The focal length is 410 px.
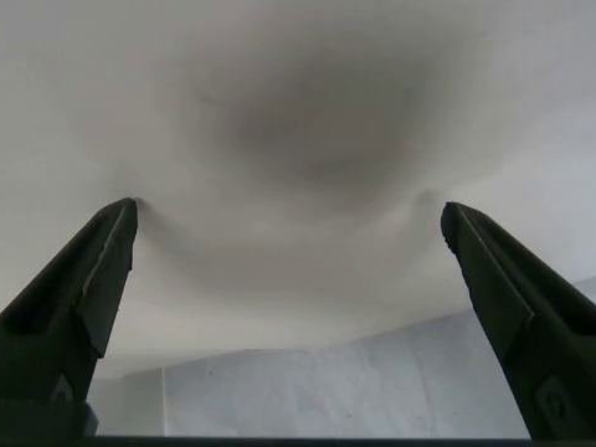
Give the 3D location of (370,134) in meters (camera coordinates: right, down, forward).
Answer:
(0.029, -0.037, 0.170)

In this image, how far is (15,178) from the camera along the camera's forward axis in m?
0.151

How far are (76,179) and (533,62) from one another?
0.178 metres

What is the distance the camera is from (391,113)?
16.0 centimetres

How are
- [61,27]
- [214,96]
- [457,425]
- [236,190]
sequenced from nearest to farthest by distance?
[61,27] → [214,96] → [236,190] → [457,425]

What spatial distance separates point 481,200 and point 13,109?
0.235 m

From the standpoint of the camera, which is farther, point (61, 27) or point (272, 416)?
point (272, 416)

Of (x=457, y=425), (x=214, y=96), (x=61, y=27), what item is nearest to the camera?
(x=61, y=27)

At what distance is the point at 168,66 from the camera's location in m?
0.118

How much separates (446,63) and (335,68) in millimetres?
39

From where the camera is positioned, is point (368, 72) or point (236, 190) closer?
point (368, 72)

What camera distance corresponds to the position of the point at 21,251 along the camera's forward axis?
0.207 meters

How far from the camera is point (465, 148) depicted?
0.193m

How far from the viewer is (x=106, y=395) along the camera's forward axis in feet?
2.516

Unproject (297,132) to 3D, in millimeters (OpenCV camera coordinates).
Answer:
(-1, -36, 159)

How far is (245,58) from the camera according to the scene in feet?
0.400

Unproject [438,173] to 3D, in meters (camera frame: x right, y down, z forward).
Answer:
(0.070, -0.025, 0.211)

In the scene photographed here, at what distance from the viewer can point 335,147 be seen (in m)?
0.174

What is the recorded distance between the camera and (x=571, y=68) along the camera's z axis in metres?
0.157

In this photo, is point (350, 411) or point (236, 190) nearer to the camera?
point (236, 190)

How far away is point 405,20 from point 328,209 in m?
0.117

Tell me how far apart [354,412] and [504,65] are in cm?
67.6

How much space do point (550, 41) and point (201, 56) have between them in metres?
0.115
